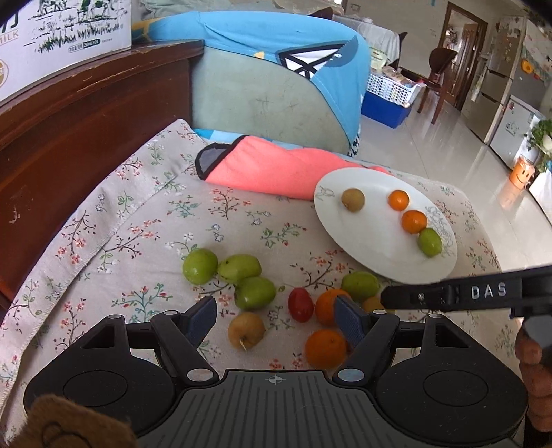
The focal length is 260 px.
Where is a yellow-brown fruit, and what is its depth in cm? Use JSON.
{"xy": [246, 330], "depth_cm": 17.9}
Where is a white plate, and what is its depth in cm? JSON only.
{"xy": [359, 241], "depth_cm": 27.6}
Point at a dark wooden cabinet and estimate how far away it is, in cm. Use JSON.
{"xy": [79, 114], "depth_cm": 19.3}
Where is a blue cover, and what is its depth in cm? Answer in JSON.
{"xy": [248, 36], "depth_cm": 33.4}
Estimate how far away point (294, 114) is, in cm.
42.5
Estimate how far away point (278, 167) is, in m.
0.33
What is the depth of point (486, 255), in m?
0.31
